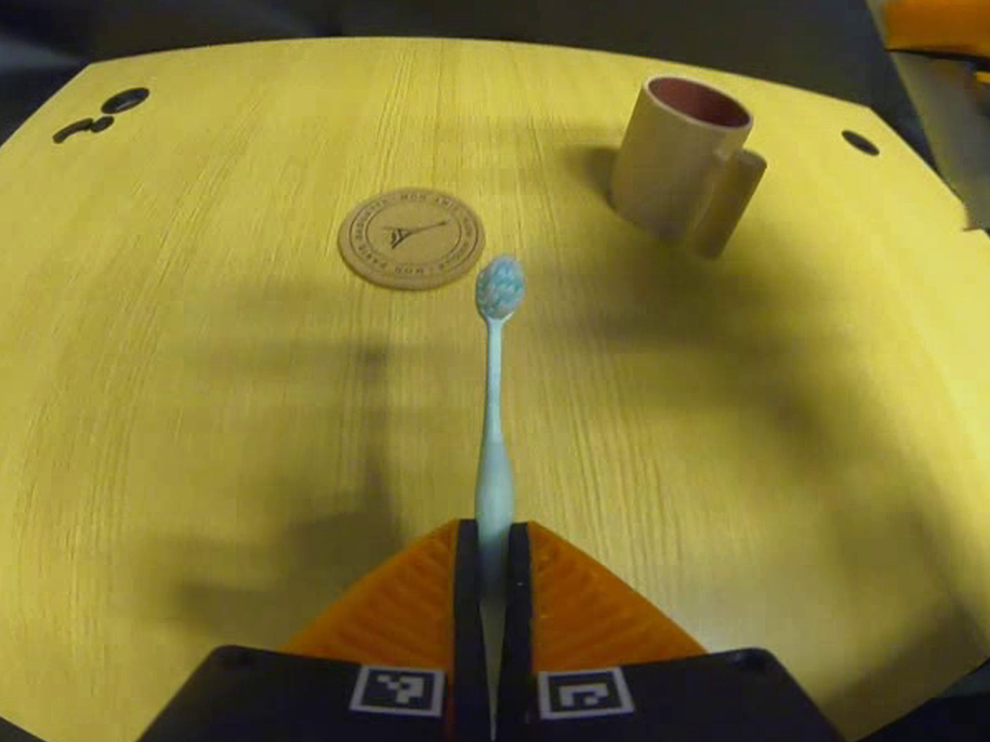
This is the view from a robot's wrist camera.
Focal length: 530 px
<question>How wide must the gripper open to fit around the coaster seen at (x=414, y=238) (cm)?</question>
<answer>8.4</answer>
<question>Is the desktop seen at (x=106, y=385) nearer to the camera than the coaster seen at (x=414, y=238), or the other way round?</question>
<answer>desktop</answer>
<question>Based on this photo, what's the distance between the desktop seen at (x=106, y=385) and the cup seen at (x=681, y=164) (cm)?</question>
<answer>34.1</answer>
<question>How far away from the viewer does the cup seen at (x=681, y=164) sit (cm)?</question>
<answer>28.9</answer>
